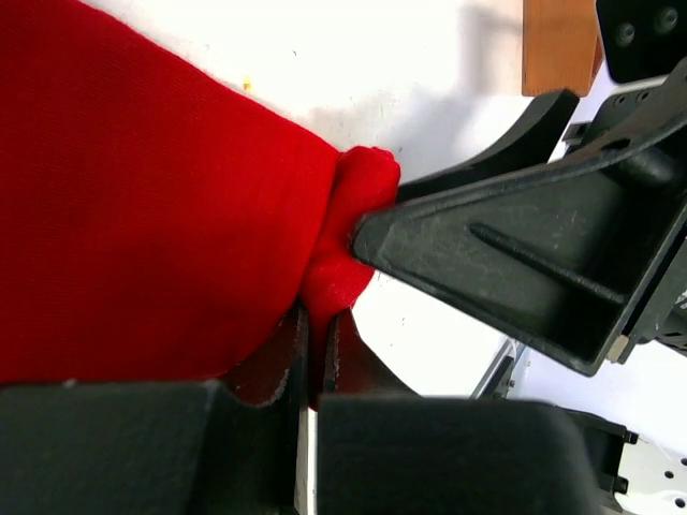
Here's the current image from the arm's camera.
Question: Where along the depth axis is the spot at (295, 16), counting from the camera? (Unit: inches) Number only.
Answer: 5.0

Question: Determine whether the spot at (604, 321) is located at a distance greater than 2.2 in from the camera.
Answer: yes

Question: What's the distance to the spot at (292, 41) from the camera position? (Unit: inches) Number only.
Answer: 5.0

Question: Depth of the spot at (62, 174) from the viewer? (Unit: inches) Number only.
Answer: 3.2

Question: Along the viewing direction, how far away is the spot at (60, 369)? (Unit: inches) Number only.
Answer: 3.5

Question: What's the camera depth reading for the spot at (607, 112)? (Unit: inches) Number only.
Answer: 6.4

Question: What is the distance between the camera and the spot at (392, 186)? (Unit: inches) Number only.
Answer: 5.6

